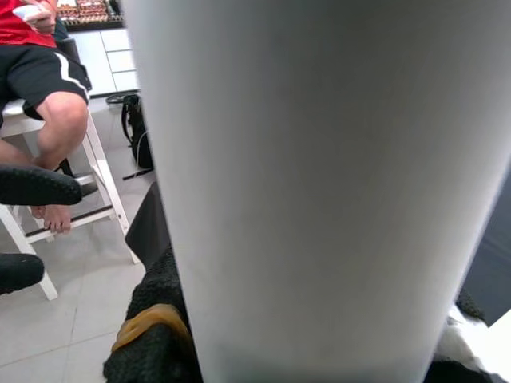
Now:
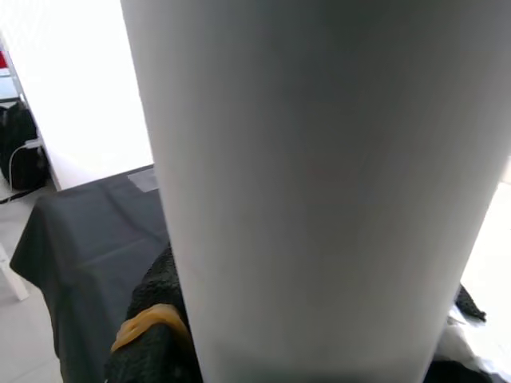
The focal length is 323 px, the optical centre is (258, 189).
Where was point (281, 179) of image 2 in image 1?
moved
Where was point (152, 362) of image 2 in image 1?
on the gripper
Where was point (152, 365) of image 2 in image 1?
on the gripper
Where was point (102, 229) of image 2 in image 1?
hidden
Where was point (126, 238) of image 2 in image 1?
hidden
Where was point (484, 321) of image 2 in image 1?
on the gripper
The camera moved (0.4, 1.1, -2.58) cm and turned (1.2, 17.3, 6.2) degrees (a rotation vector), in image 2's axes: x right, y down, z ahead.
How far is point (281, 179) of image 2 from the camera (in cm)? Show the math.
In image 1: it moved, so can't triangulate
Depth ≈ 4.4 cm
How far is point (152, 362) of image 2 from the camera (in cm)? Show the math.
In image 1: it moves with the camera, so can't triangulate
Depth ≈ 5.8 cm
